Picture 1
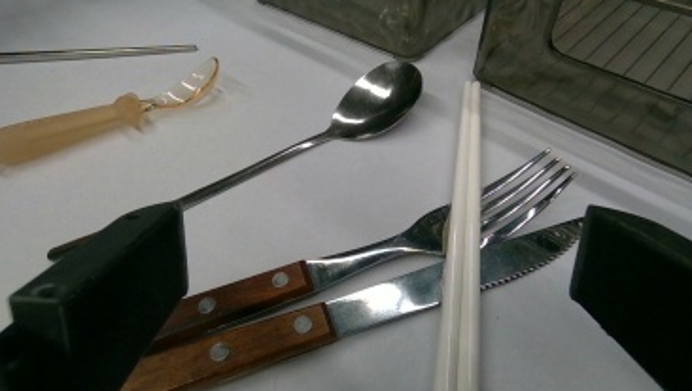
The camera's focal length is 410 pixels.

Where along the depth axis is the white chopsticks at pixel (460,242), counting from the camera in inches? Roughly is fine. About 6 inches.
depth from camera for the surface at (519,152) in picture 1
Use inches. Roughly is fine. About 7 inches.
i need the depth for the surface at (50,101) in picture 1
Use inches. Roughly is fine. About 10 inches.
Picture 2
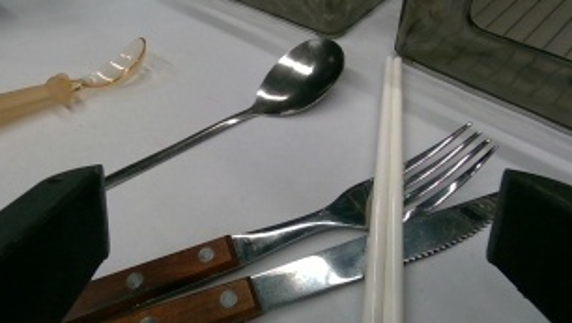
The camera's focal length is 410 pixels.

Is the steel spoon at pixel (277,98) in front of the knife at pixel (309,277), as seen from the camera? Nope.
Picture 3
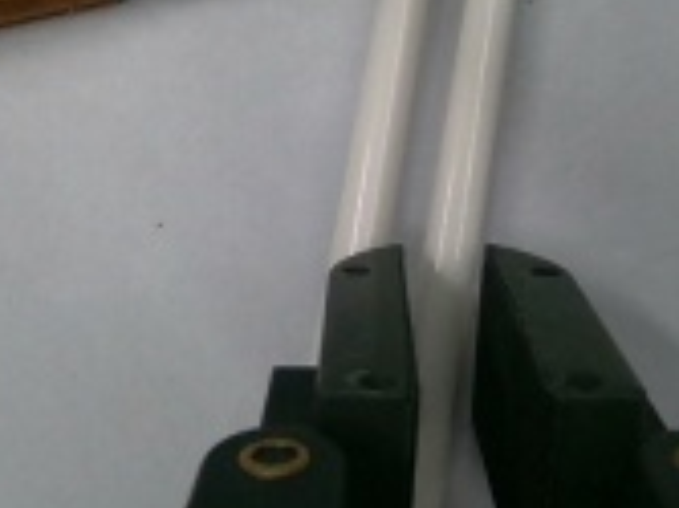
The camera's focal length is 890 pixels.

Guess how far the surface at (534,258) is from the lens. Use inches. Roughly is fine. About 4 inches.
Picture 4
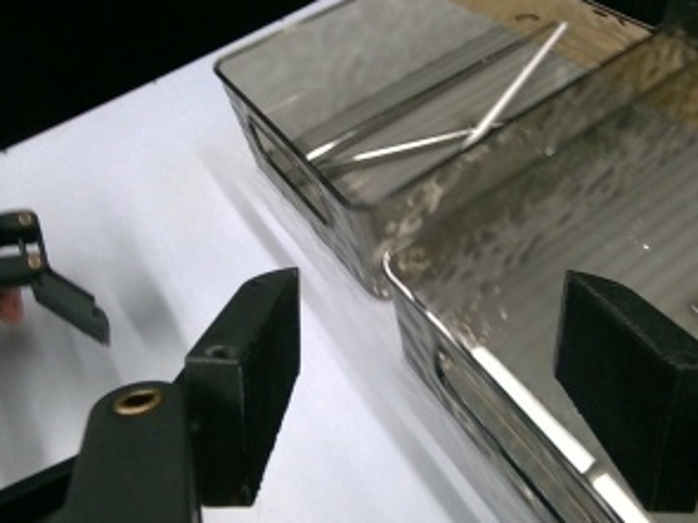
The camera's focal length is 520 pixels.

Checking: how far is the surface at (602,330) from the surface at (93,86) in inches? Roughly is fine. About 21 inches.
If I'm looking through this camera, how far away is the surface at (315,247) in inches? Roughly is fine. About 12 inches.
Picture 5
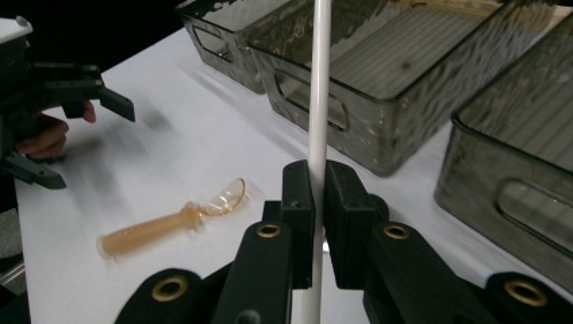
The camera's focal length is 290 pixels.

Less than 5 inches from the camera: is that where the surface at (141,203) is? Nope.
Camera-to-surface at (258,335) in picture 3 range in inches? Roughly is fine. About 4 inches.
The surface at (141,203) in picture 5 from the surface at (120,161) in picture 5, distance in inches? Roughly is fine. About 3 inches.
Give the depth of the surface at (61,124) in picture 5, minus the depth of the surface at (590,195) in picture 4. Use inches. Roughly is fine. 2 inches.
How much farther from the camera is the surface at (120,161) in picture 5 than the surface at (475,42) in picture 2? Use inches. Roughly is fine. 5 inches.
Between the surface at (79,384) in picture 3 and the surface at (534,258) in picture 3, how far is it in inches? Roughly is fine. About 2 inches.
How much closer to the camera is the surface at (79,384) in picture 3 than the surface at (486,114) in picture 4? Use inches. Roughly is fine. 9 inches.
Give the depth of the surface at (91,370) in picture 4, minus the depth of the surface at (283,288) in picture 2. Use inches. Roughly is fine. 6 inches.
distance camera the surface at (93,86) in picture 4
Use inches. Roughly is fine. About 20 inches.
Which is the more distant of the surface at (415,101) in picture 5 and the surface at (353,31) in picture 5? The surface at (353,31) in picture 5.
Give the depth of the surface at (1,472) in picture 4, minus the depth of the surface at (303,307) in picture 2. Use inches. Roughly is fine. 5 inches.
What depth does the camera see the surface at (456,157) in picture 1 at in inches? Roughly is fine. About 7 inches.
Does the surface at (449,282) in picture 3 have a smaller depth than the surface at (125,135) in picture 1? Yep.
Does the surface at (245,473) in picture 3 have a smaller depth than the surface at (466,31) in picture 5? Yep.
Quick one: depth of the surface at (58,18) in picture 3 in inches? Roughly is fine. About 5 inches.
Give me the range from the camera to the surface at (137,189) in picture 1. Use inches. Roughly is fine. About 7 inches.
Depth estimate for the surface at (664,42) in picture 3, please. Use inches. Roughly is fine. About 4 inches.
